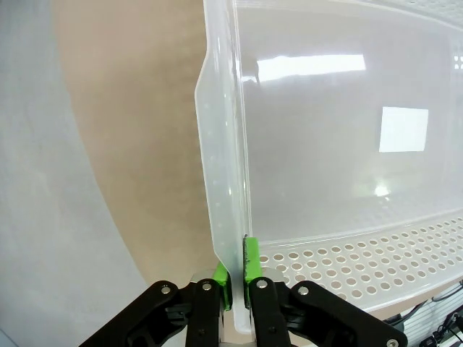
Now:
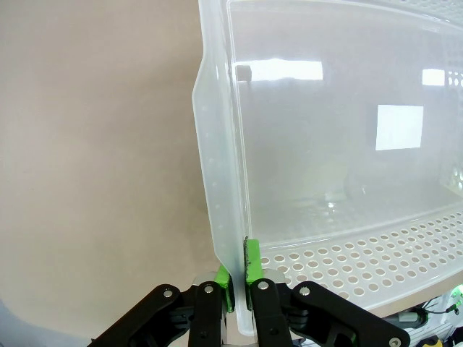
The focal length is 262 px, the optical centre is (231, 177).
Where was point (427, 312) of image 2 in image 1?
out of view
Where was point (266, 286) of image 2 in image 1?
on the gripper
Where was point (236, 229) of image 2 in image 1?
moved
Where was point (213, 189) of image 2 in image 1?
moved
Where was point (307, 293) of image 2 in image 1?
on the gripper
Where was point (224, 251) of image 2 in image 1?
moved
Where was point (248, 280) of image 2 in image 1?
on the gripper
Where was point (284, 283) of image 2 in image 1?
on the gripper
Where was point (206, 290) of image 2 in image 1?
on the gripper
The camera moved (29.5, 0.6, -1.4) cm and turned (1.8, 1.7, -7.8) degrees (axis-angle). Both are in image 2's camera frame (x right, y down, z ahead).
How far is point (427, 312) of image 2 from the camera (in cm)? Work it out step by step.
Match in image 1: out of view, so can't triangulate
Depth by eye: about 45.5 cm
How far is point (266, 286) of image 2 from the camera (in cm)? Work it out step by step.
Match in image 1: it moves with the camera, so can't triangulate
Depth by eye: about 10.0 cm
